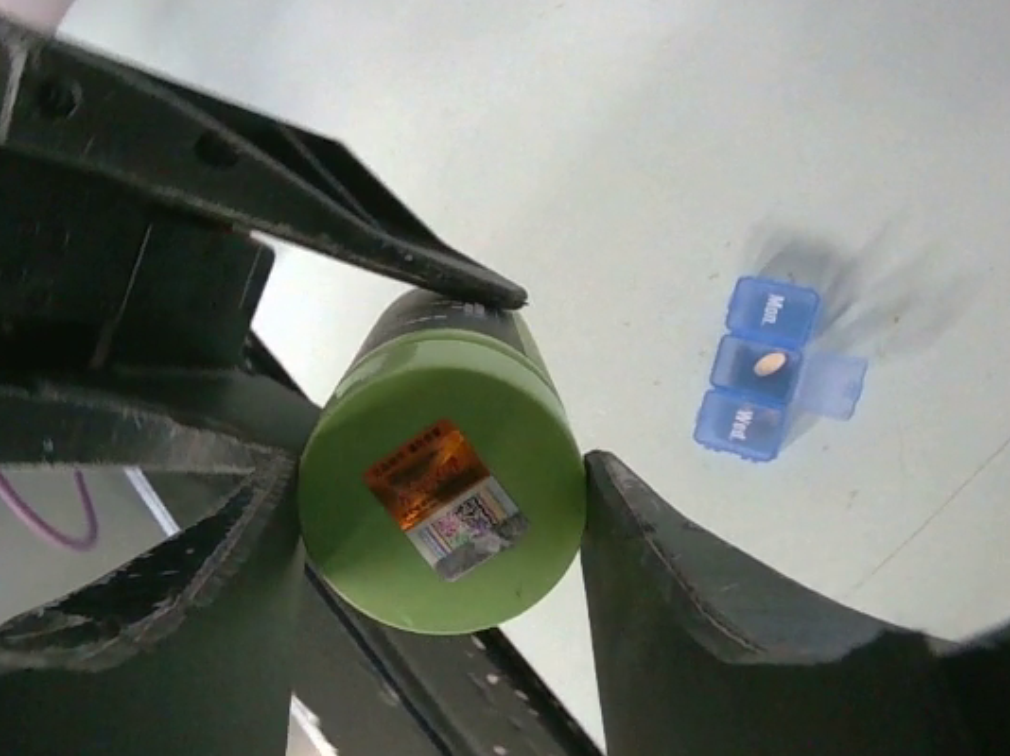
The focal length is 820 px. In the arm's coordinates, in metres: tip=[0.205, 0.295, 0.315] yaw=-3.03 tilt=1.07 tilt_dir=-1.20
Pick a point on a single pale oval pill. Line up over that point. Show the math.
Single pale oval pill: at (770, 363)
Spot straight below the gripper: (448, 467)
Offset right in the image ≈ 0.038 m
Offset up in the image ≈ 0.053 m
Image right, in the arm's axes = (cos(yaw), sin(yaw)) = (cos(-3.03), sin(-3.03)) = (-0.994, -0.111)
Image up, in the arm's axes = (-sin(yaw), cos(yaw)) = (0.111, -0.994)
Move = offset right × image right + offset up × image up = 0.038 × (-0.994, -0.111) + 0.053 × (0.111, -0.994) = (-0.032, -0.057) m
Target = tip + move = (0.205, 0.295) + (-0.032, -0.057) = (0.173, 0.238) m
Length of the move = √((-0.032)² + (-0.057)²) = 0.065 m
Lined up before moving (within 0.02 m)? 0.065 ≥ 0.02, so no
